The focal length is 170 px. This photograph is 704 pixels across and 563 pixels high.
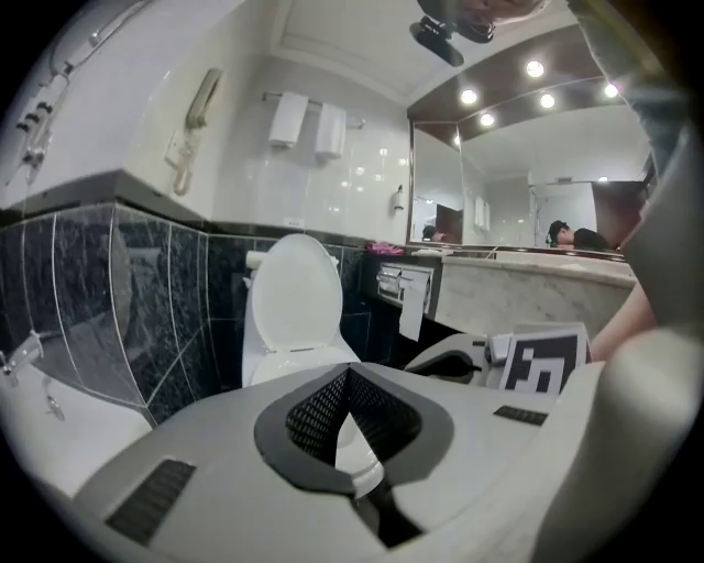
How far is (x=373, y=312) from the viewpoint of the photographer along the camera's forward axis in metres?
1.096

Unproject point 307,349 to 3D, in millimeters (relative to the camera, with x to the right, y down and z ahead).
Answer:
(-159, 266, 591)

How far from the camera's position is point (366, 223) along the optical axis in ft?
3.210

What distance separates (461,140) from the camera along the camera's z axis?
0.930m

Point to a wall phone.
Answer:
(198, 105)

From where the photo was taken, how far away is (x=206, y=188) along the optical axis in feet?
1.672

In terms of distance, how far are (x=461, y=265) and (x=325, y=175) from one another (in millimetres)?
803

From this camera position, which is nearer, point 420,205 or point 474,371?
point 474,371

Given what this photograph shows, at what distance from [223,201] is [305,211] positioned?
406 mm

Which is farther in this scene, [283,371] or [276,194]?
[276,194]

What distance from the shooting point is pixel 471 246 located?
0.933 meters

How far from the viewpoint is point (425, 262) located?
58.7 centimetres

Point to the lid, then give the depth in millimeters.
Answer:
[294, 296], 623 millimeters

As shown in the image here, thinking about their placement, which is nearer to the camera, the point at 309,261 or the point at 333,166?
the point at 309,261

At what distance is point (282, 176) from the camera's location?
72.9 centimetres

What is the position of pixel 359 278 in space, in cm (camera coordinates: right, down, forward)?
(5.8, -0.2, 101.0)

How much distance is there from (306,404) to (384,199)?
1.132m

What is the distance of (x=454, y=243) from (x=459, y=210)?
0.798 feet

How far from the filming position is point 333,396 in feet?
0.269
